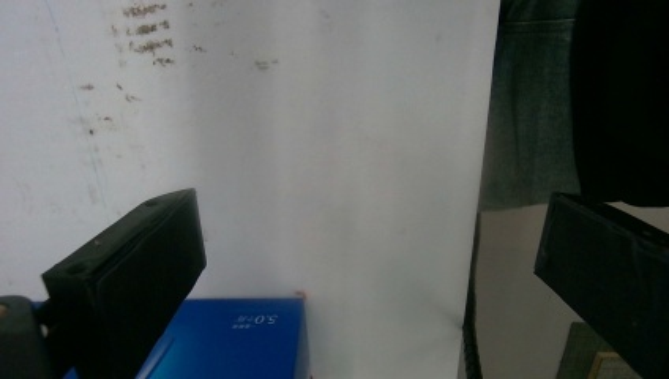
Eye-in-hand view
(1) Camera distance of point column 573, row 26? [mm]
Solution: 322
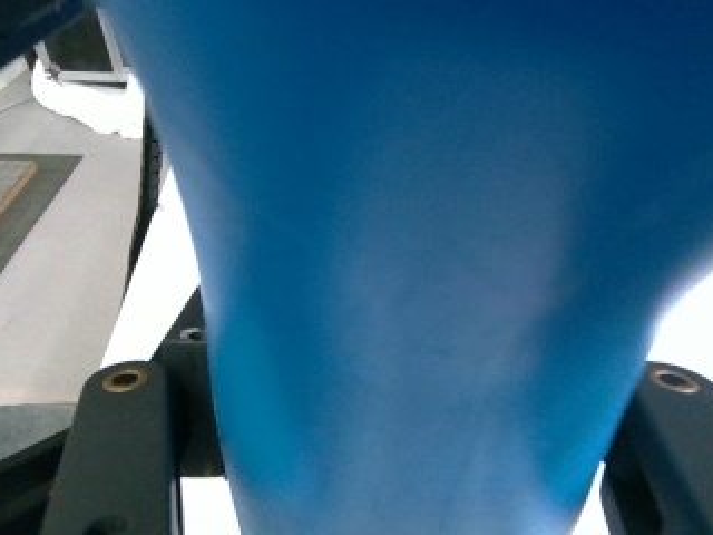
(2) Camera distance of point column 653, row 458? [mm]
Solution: 66
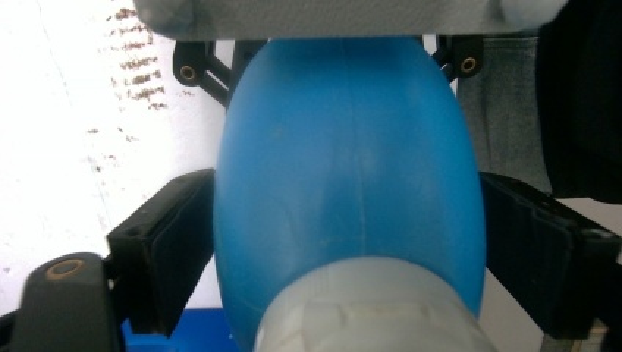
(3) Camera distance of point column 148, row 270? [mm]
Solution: 67
